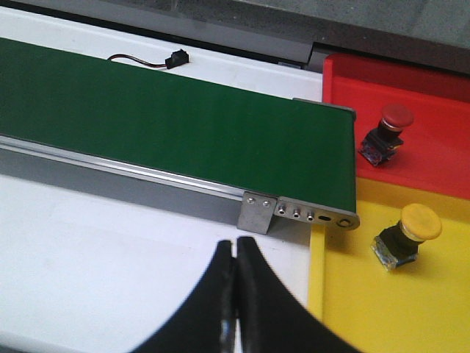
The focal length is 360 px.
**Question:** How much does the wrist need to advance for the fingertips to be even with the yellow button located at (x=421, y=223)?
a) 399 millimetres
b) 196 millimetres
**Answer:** b)

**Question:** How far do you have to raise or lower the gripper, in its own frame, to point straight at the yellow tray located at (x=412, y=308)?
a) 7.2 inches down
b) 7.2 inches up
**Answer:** a)

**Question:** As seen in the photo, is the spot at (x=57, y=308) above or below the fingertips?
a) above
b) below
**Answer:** b)

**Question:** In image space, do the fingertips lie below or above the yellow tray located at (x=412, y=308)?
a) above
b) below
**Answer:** a)

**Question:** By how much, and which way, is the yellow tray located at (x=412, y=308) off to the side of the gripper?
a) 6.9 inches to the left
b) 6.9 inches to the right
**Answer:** b)

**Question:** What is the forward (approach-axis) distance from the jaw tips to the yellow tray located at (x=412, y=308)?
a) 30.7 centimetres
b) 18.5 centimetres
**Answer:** b)

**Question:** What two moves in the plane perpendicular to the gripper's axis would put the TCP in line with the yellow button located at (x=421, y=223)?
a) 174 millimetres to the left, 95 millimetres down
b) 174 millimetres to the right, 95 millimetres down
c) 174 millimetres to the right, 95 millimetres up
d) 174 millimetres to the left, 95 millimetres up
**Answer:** b)

